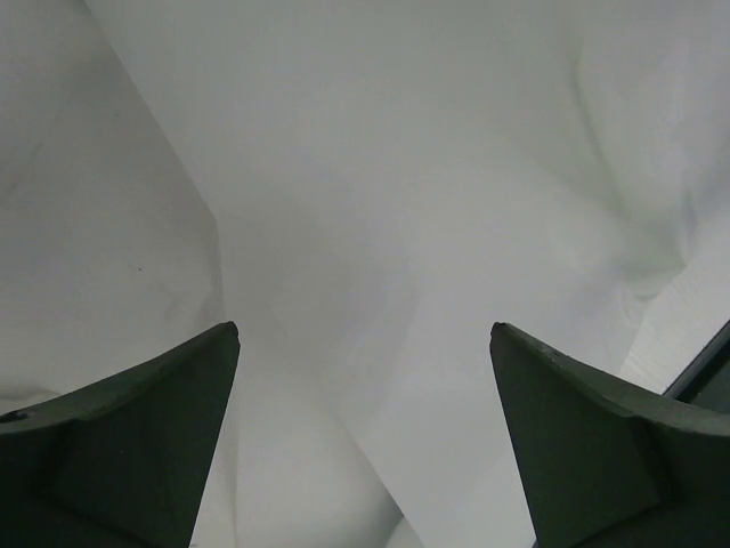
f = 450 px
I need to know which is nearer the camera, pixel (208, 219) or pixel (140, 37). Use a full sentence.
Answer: From the camera's viewpoint, the closer of pixel (208, 219) and pixel (140, 37) is pixel (140, 37).
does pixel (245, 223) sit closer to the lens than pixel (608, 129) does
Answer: yes
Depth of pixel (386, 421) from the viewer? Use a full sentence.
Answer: From where the picture was taken, pixel (386, 421) is about 27.9 cm away.
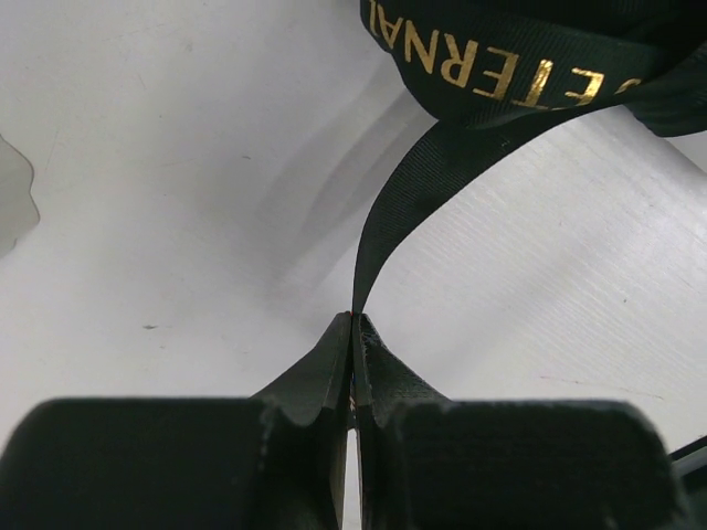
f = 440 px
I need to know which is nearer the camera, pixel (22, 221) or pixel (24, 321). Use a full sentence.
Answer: From the camera's viewpoint, the closer of pixel (22, 221) and pixel (24, 321) is pixel (22, 221).
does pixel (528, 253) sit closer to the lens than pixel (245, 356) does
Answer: yes
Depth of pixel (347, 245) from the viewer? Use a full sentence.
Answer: From where the picture was taken, pixel (347, 245) is about 17.8 cm away.
